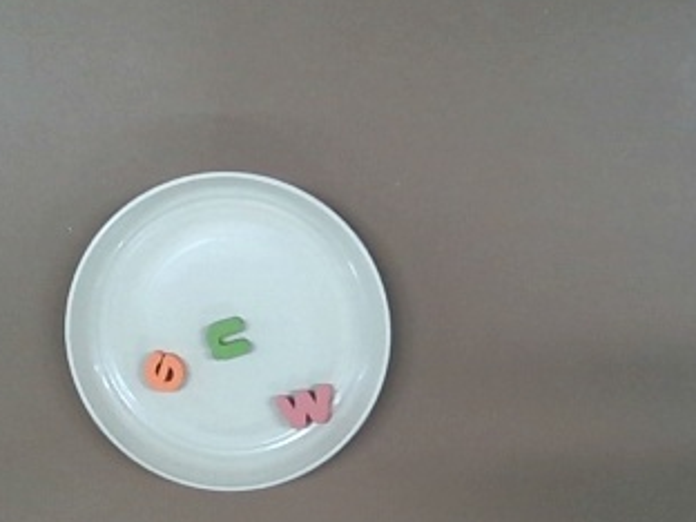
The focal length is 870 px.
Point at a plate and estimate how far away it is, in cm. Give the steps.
Position in the image: (213, 248)
Endpoints: (65, 331), (389, 331)
Span in pixels = 389 − 65 = 324 px
Actual span ≈ 19.8 cm
Distance = focal length × actual span ÷ span in pixels = 870 × 19.8 ÷ 324 = 53.2 cm
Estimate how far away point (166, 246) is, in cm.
53.7
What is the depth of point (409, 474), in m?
0.568
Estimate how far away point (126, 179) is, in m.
0.537
